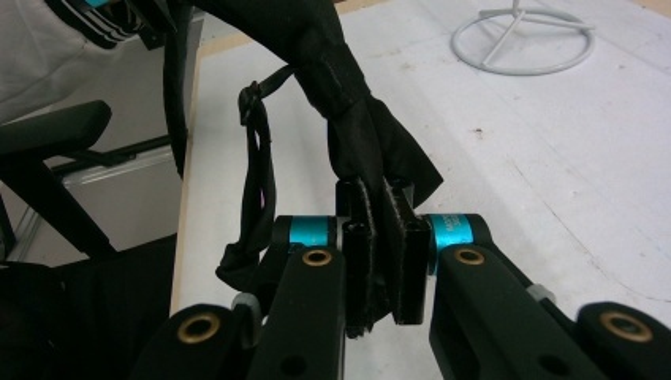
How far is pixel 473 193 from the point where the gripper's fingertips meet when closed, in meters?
0.169

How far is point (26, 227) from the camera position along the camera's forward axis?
134.8 cm

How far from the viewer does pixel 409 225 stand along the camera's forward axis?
0.082m

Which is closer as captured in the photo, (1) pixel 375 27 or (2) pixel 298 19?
(2) pixel 298 19

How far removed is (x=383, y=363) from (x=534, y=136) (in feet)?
0.699

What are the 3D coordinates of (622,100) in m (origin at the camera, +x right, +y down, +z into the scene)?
(0.241, -0.075, 0.287)

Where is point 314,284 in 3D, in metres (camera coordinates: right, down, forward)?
(-0.004, 0.017, 0.061)

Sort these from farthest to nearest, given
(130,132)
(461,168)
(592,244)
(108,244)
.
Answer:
(130,132) → (108,244) → (461,168) → (592,244)

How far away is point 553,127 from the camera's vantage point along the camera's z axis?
0.282m

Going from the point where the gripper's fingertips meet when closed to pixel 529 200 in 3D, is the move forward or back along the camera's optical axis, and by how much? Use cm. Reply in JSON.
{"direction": "forward", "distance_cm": 12.9}

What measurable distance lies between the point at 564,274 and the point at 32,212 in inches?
71.98

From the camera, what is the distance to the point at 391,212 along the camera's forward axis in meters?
0.089

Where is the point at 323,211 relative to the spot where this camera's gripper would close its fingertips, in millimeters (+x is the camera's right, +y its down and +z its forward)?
(-18, 11, 157)

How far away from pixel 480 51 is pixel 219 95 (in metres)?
0.302

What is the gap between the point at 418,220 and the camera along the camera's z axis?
8.3 centimetres

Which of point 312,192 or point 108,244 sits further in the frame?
point 108,244

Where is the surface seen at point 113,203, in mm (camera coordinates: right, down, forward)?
(-865, 56, 1327)

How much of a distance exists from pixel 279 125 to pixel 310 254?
0.298m

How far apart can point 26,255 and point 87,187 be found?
0.321 meters

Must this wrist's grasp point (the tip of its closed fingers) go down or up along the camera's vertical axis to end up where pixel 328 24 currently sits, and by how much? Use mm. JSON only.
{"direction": "up", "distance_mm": 51}

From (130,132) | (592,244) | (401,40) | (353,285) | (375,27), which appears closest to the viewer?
(353,285)

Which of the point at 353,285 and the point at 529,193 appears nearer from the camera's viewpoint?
the point at 353,285

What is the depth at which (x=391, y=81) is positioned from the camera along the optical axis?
36.6 cm

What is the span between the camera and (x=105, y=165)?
4.887 ft

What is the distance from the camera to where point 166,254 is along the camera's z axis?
0.438 m

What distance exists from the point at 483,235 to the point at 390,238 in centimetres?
2.2

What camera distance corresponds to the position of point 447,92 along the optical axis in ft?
1.105
